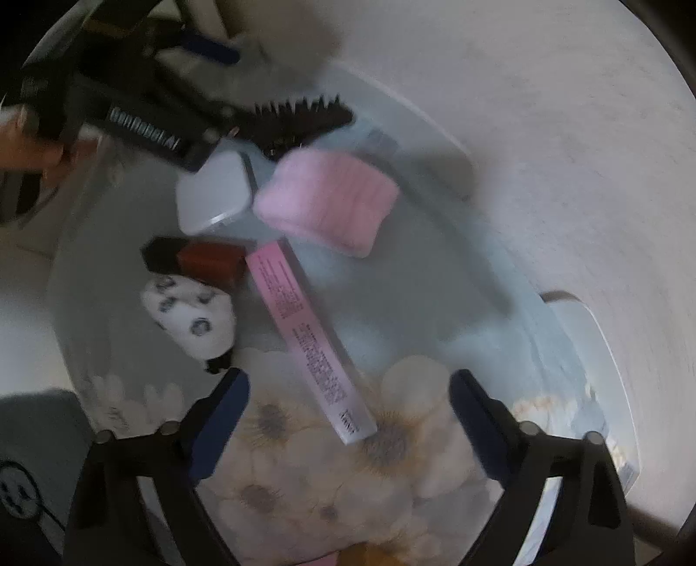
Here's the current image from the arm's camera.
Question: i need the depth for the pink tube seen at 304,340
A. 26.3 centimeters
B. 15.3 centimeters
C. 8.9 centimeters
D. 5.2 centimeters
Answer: B.

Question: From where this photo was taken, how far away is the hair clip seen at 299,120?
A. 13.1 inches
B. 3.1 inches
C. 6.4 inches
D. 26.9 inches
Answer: C.

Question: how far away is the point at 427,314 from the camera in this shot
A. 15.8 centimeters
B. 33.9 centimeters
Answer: A.

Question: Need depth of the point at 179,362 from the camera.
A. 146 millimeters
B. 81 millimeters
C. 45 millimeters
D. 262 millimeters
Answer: A.

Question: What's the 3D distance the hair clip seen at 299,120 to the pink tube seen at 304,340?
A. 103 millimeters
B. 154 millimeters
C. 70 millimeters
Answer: B.

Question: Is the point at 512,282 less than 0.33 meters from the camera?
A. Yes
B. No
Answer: A.

